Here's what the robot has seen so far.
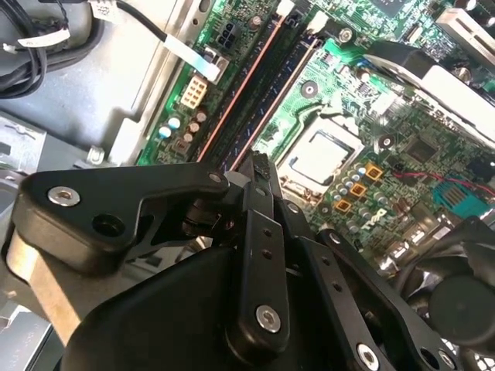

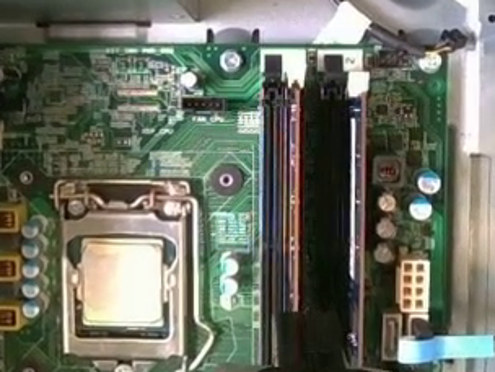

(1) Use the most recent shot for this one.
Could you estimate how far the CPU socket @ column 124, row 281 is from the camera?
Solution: about 238mm
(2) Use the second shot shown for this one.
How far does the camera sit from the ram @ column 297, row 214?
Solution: about 222mm
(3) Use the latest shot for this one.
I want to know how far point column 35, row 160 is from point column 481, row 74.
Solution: about 169mm
